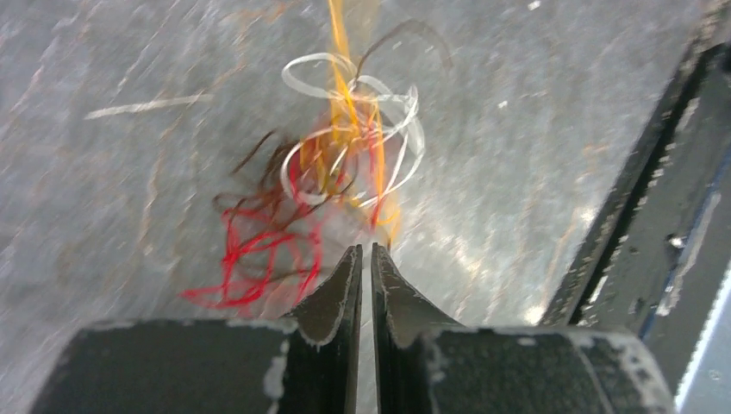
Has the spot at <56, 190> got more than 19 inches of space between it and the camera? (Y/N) N.
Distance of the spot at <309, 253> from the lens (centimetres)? Approx. 25 centimetres.
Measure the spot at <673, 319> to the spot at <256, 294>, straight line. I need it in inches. Approx. 14 inches.
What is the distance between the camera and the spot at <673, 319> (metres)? Approx. 0.32 metres.
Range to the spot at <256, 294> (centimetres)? Approx. 24 centimetres.
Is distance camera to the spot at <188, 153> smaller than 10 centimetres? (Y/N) N.
